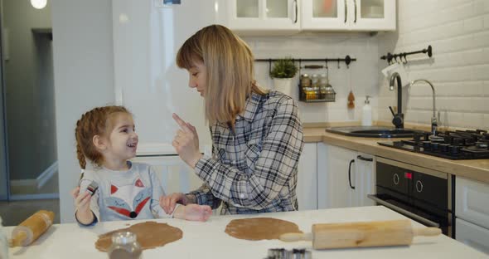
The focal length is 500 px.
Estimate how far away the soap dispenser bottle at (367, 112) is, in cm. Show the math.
Edge pixels: (366, 95), (366, 126)
Physical size ≈ 21.9 cm
Size in pixels = 126 - 95 = 31 px
Distance from the camera = focal length · physical size / size in pixels = 500 · 21.9 / 31 = 353.2 cm
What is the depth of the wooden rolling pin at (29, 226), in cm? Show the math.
Edge pixels: (9, 246), (54, 212)
Physical size ≈ 13.8 cm
Size in pixels = √((54 - 9)² + (246 - 212)²) = 56 px
Distance from the camera = focal length · physical size / size in pixels = 500 · 13.8 / 56 = 123.2 cm
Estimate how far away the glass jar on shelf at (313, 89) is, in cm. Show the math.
Edge pixels: (314, 74), (313, 100)
Physical size ≈ 18.5 cm
Size in pixels = √((314 - 313)² + (100 - 74)²) = 26 px
Distance from the camera = focal length · physical size / size in pixels = 500 · 18.5 / 26 = 355.8 cm
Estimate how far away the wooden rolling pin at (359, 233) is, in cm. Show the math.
Edge pixels: (279, 238), (441, 230)
Physical size ≈ 37.1 cm
Size in pixels = √((441 - 279)² + (238 - 230)²) = 162 px
Distance from the camera = focal length · physical size / size in pixels = 500 · 37.1 / 162 = 114.5 cm
